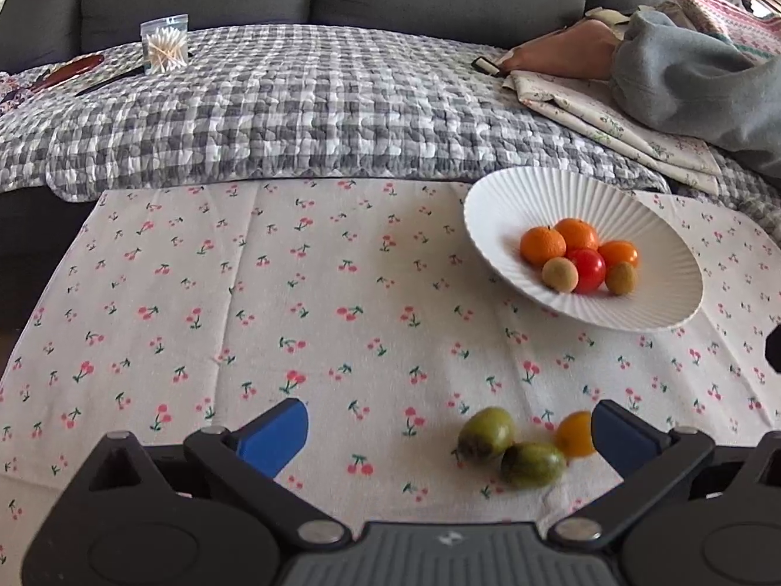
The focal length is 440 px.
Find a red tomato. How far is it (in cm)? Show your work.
Location: (590, 267)
Edges: (583, 249), (592, 291)
Apparent size = √((592 − 583)² + (291 − 249)²) = 43 px
True size ≈ 3.4 cm
Distance = focal length × true size / apparent size = 440 × 3.4 / 43 = 34.8 cm
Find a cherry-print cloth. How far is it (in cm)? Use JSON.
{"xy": [195, 306], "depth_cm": 27.6}
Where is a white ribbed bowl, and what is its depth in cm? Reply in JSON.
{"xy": [515, 200], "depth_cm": 38.8}
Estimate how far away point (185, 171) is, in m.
0.364
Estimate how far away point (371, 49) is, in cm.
61.7
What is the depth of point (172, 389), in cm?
22.8
